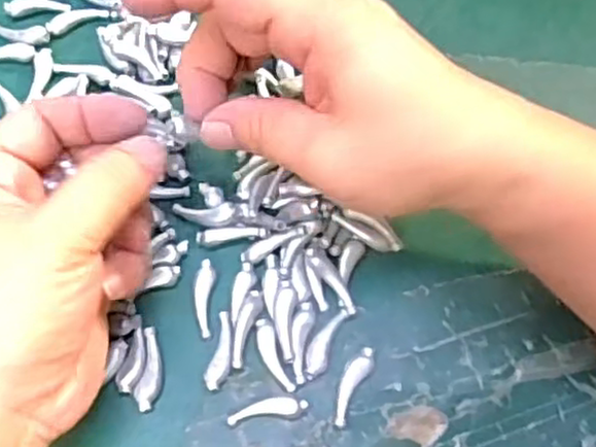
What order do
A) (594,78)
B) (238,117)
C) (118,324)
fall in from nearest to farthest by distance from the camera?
(238,117), (118,324), (594,78)

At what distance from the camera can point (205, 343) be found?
280mm

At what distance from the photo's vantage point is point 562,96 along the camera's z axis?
1.064 feet

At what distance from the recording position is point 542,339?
28.6 cm

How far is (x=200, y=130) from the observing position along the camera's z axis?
0.835 ft

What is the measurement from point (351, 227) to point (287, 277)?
0.109ft

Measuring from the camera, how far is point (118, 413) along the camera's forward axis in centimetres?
26.9

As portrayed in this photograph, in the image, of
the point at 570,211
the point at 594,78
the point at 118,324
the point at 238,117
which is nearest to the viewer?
the point at 570,211

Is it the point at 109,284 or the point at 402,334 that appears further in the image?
the point at 402,334

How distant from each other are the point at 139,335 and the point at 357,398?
0.087m

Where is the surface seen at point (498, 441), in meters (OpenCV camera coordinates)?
(0.074, 0.081, 0.272)

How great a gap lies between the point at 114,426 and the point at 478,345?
0.142 metres

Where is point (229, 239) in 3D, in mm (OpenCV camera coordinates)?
(-28, 6, 292)

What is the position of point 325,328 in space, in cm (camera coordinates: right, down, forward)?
(1.1, 4.1, 28.2)

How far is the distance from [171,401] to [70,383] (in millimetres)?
60

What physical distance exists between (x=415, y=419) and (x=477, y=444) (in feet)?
0.079

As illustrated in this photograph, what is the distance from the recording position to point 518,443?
10.73 inches

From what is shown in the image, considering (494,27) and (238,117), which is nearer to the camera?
(238,117)

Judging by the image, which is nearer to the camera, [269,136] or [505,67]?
[269,136]

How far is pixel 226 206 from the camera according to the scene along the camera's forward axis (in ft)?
0.961

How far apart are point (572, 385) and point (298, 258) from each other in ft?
0.379

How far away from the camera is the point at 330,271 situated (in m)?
0.282

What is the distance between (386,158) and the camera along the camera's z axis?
0.222 meters
